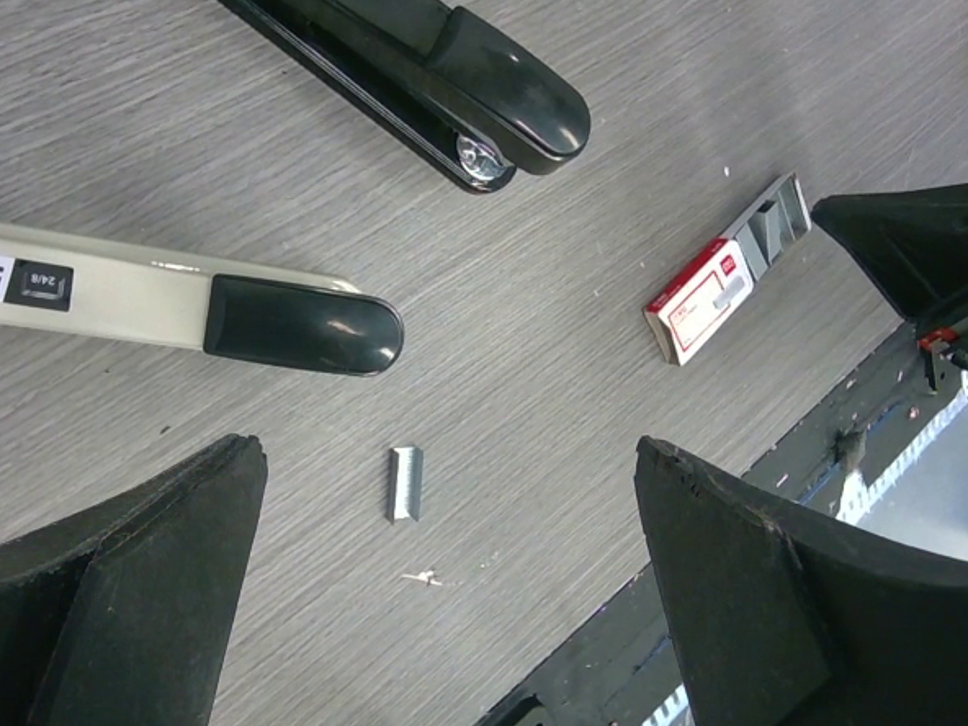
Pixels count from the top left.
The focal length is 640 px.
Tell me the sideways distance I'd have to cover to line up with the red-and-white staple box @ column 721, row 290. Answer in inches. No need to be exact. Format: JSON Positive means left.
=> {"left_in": -6}
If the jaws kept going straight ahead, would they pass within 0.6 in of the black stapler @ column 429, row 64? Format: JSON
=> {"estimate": false}
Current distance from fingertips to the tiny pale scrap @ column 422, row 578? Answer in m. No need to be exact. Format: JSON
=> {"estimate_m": 0.19}
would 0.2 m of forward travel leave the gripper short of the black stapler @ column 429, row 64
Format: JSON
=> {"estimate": false}
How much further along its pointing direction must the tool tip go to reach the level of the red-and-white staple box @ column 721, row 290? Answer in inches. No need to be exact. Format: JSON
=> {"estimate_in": 7}
